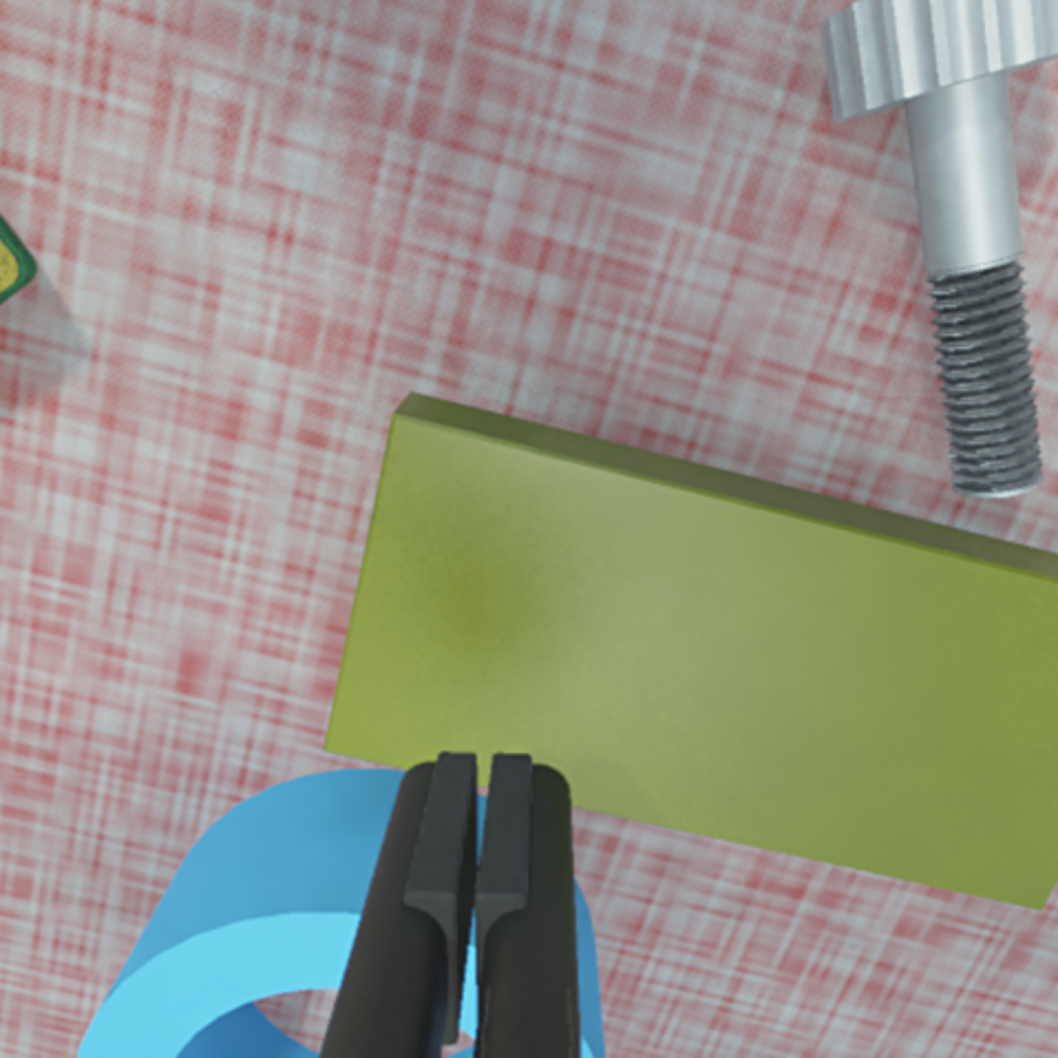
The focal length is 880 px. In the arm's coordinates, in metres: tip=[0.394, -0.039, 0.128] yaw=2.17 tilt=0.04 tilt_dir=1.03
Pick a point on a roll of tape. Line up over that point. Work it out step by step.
Roll of tape: pixel (274, 926)
Where the gripper would land: (495, 700)
Error right in the image ≈ -0.041 m
Error up in the image ≈ -0.036 m
Image right, in the arm's axes = (cos(yaw), sin(yaw)) = (cos(2.17), sin(2.17)) = (-0.564, 0.826)
Image up, in the arm's axes = (-sin(yaw), cos(yaw)) = (-0.826, -0.564)
Move = error right * image right + error up * image up = -0.041 * (-0.564, 0.826) + (-0.036) * (-0.826, -0.564) = (0.053, -0.014) m
Goal = tip + move = (0.394, -0.039) + (0.053, -0.014) = (0.447, -0.053) m
Length of the move = sqrt(0.053^2 + (-0.014)^2) = 0.055 m
Lined up before the move (within 0.02 m)? 0.055 >= 0.02, so no
